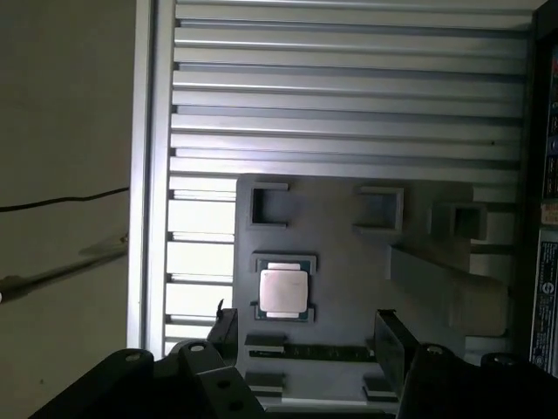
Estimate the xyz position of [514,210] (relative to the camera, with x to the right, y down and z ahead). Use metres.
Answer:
(0.219, -0.003, 0.318)

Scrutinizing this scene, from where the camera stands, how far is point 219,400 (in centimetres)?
8.1

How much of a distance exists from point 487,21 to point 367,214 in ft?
0.680

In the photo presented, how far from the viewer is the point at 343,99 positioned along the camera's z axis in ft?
1.041

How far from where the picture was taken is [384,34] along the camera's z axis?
314mm

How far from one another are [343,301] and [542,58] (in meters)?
0.272

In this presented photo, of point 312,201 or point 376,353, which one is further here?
point 312,201

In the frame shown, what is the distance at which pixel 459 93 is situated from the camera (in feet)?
1.031

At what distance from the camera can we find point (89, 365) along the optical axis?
120.5 centimetres

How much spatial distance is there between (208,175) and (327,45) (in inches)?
6.40

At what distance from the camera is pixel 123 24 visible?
3.759ft

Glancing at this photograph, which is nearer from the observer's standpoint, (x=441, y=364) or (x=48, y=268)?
(x=441, y=364)

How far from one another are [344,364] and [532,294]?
17.7 centimetres

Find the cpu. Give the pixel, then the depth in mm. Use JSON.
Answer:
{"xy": [283, 292], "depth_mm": 303}

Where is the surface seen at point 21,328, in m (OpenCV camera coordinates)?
(-0.909, 0.404, 1.198)

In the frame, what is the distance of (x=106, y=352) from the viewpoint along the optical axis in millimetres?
1200

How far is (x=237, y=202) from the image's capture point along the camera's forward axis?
0.317 meters

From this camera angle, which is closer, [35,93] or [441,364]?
[441,364]
